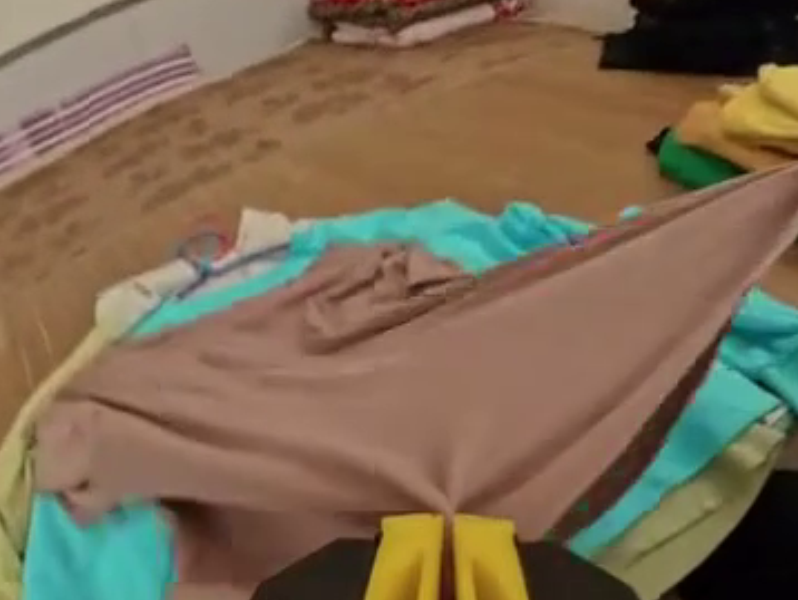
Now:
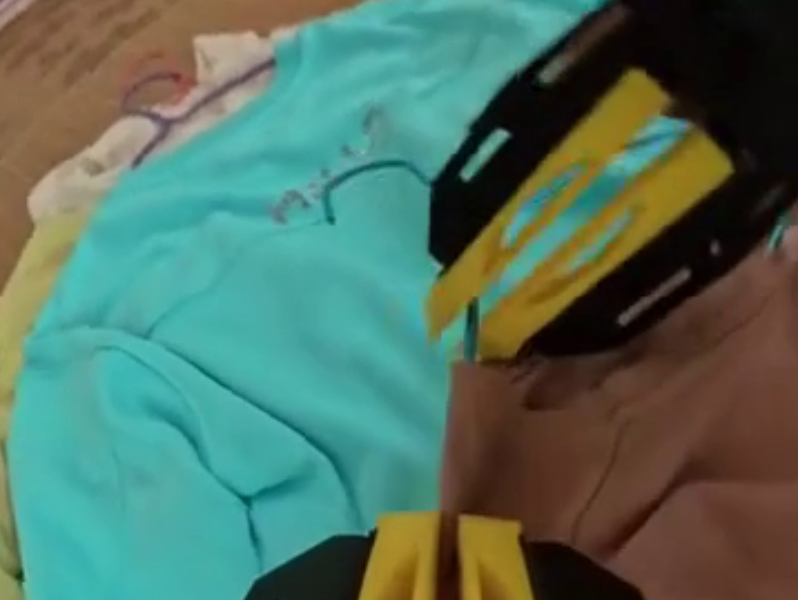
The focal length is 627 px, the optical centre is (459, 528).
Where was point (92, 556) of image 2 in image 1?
[76, 553]
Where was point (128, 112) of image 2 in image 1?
[181, 256]
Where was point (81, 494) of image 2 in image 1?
[80, 512]
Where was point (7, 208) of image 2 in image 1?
[78, 298]
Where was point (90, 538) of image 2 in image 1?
[78, 542]
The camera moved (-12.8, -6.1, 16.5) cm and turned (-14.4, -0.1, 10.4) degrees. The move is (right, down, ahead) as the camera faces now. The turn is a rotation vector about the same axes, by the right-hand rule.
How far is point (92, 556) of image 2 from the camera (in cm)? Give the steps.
Match in image 1: (76, 553)
Lens distortion: too large to triangulate
Depth ≈ 35.3 cm
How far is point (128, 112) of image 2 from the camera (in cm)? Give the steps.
Match in image 1: (181, 256)
Lens distortion: too large to triangulate
Depth ≈ 52.7 cm
